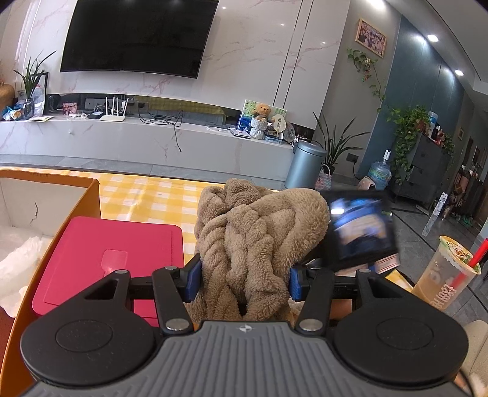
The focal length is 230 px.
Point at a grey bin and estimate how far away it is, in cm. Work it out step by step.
Pixel: (309, 157)
Endpoints: (291, 163), (319, 172)
Span in pixels = √((319 - 291)² + (172 - 163)²) = 29 px
Actual span ≈ 21.2 cm
Depth = focal length · actual span / span in pixels = 230 · 21.2 / 29 = 168.1 cm
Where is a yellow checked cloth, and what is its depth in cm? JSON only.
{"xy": [127, 197], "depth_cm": 39.8}
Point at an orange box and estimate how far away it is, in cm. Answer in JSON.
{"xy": [53, 197], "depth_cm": 22.5}
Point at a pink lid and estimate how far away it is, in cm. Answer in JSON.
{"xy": [94, 247], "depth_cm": 14.4}
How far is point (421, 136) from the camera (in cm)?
185.0
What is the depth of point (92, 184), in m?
0.218
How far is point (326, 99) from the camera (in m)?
1.767
